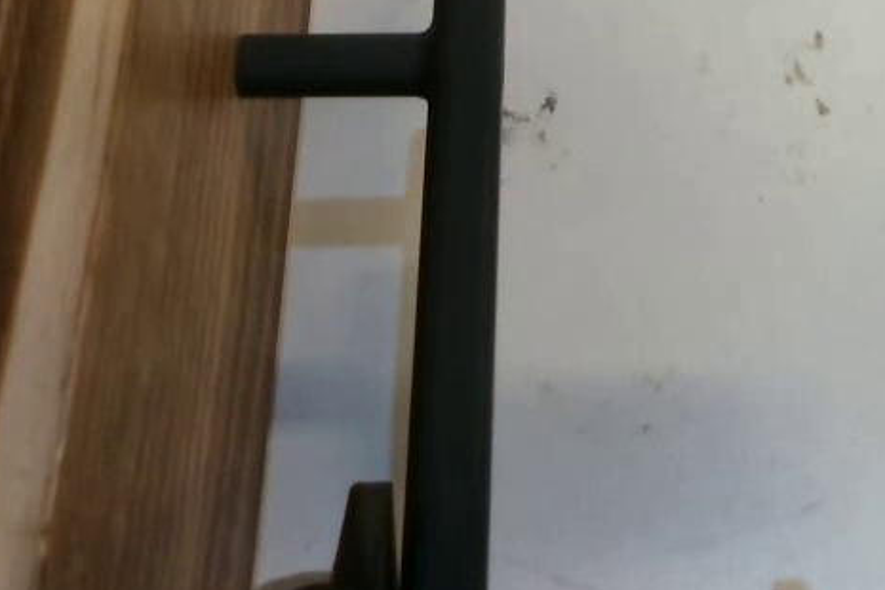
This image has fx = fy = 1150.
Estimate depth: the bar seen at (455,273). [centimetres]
Approximately 20.8 cm.
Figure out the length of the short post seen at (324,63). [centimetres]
Approximately 3.9 cm.
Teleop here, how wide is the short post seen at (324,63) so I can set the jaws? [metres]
Approximately 0.012 m.
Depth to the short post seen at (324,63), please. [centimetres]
Approximately 23.7 cm.
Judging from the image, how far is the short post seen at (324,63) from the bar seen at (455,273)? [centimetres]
Approximately 5.9 cm.
